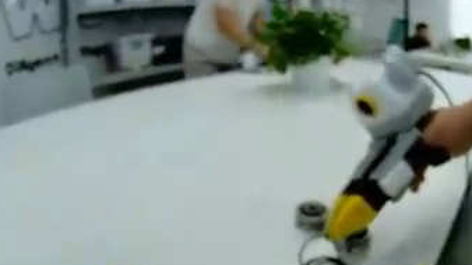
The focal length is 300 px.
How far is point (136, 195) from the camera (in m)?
0.41
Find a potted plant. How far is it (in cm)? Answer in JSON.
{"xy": [305, 39], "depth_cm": 92.8}
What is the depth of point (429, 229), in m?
0.32
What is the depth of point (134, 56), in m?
2.27
